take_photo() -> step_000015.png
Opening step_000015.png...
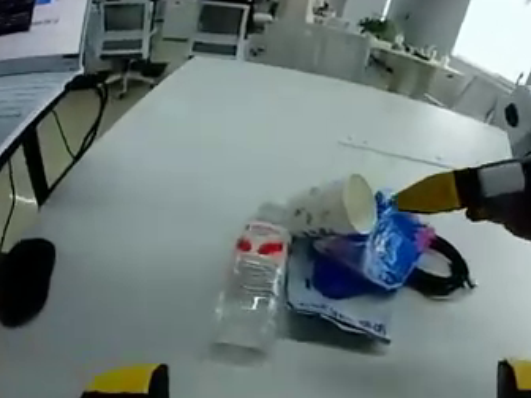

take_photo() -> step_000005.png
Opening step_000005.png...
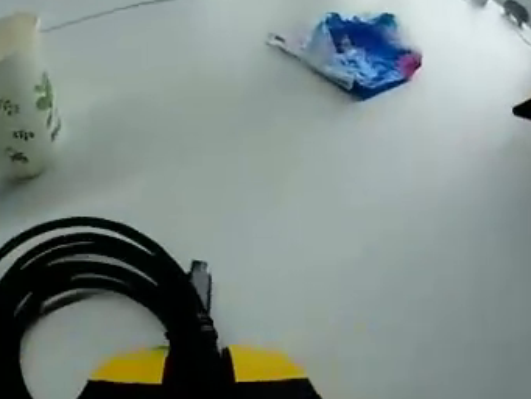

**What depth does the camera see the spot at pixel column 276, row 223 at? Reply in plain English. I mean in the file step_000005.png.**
0.16 m.

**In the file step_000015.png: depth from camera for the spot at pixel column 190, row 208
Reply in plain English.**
About 0.42 m from the camera.

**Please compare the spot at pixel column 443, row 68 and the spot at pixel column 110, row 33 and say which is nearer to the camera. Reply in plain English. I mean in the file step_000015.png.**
That's the spot at pixel column 110, row 33.

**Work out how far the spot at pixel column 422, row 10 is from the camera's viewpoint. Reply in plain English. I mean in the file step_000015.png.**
It's about 4.78 m away.

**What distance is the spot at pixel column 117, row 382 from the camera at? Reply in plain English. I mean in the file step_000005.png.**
Close to 0.08 m.

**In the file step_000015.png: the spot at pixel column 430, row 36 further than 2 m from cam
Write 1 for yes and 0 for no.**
1

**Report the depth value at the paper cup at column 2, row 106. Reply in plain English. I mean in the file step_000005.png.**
Around 0.11 m.

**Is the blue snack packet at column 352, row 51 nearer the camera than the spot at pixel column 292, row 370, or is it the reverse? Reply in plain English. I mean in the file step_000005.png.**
Closer: the spot at pixel column 292, row 370

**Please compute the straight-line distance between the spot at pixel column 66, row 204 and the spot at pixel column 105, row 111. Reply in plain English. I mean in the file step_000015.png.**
Straight line: 2.48 m.

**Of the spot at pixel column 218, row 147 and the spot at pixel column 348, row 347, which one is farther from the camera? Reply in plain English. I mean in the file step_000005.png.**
That's the spot at pixel column 218, row 147.

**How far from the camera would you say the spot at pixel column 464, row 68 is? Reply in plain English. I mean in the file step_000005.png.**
I'd say 0.35 m.

